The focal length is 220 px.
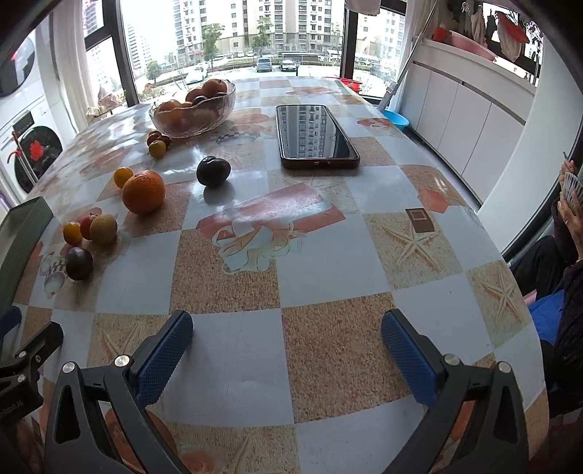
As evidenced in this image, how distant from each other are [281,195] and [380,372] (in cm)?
13.9

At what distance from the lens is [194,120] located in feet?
0.739

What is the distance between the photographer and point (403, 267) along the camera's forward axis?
0.131 m

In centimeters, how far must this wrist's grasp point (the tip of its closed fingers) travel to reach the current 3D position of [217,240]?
6.5

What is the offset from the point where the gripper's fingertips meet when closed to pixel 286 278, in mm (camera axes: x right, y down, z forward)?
(-1, -20, 0)

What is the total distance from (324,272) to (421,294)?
6.4 centimetres

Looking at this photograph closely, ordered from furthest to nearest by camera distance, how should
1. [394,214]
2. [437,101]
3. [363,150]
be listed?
[437,101], [363,150], [394,214]

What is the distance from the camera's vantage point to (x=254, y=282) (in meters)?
0.128

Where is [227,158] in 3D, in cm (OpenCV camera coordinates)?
(-5.9, -9.1, 20.7)

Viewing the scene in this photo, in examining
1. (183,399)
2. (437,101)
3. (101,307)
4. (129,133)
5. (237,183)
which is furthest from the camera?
(437,101)

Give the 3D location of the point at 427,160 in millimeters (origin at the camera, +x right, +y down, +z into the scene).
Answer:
(163, -102, 206)

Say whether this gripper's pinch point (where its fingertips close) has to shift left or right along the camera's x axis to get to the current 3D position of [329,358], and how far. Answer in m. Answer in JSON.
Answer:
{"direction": "right", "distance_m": 0.021}

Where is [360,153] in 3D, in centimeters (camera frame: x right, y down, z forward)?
(7.8, -10.0, 21.0)

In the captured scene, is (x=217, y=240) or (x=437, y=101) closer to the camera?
(x=217, y=240)

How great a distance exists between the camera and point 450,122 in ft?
3.151

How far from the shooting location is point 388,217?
0.515ft

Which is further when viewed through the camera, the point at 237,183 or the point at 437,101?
the point at 437,101

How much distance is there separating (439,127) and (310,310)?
1648 mm

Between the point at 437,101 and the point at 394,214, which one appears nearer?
the point at 394,214

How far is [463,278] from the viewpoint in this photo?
0.399ft

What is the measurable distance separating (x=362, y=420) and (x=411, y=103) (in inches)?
76.45

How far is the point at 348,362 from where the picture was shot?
100mm

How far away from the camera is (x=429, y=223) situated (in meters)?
0.152

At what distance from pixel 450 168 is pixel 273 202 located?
1.619 m

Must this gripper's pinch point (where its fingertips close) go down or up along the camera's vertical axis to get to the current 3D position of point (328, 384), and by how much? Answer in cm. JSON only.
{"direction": "down", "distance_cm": 2.9}

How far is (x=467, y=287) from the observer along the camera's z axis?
11.7 centimetres

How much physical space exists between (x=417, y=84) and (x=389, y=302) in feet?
6.026
